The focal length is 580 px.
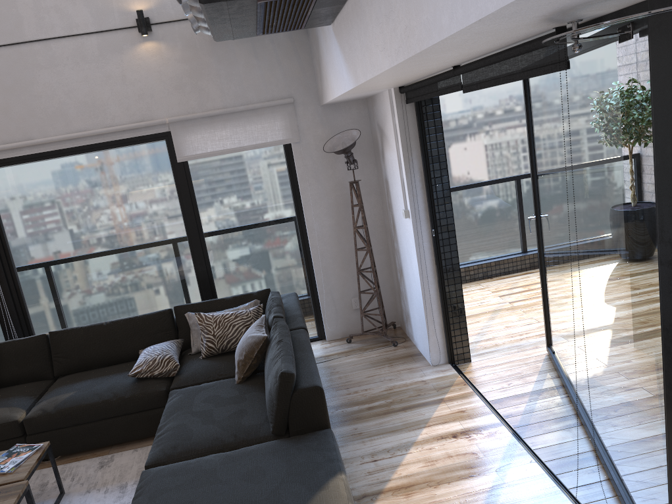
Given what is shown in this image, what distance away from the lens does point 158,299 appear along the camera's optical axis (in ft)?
16.7

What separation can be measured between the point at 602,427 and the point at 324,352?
2547 mm

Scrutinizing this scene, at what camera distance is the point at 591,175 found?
2561 mm

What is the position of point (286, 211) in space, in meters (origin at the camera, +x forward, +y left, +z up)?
(5.11, 0.43, 0.35)

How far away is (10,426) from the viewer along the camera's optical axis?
3810 mm

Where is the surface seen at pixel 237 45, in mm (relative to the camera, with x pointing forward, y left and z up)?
(4731, 791, 1668)

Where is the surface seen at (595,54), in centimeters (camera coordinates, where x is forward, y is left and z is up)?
(228, -101, 77)

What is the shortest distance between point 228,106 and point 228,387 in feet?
7.70

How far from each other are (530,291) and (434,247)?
2.07 m

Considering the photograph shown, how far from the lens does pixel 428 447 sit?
3337mm

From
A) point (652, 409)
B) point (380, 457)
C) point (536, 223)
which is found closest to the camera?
point (652, 409)

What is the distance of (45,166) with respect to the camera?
15.7ft

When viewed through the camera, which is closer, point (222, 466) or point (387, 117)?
point (222, 466)

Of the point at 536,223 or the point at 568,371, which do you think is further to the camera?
the point at 536,223

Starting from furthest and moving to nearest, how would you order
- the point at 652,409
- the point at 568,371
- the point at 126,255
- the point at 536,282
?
the point at 536,282, the point at 126,255, the point at 568,371, the point at 652,409

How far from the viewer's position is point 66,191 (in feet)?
15.9

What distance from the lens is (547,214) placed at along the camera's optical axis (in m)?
3.75

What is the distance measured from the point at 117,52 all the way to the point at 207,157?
1050mm

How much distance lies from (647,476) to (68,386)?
3.68 metres

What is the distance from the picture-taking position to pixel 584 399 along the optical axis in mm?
3305

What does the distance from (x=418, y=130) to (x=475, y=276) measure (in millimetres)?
2815

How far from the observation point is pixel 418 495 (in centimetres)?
292

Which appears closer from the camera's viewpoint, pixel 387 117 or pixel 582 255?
pixel 582 255
